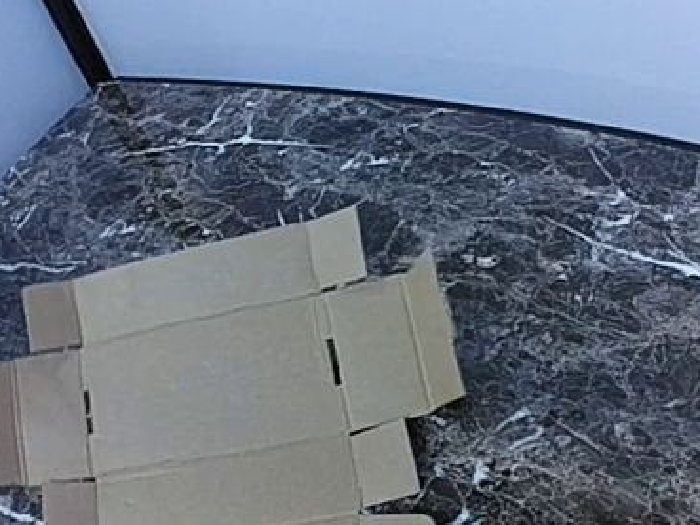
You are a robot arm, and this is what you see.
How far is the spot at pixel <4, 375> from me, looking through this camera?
~16.8 in

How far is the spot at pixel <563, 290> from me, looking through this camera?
~17.0 in

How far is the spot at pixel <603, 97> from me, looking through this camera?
~21.0 in

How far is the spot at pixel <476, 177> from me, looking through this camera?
~20.9 in

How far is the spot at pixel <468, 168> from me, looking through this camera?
~21.2 in

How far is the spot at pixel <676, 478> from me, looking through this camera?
~12.7 in

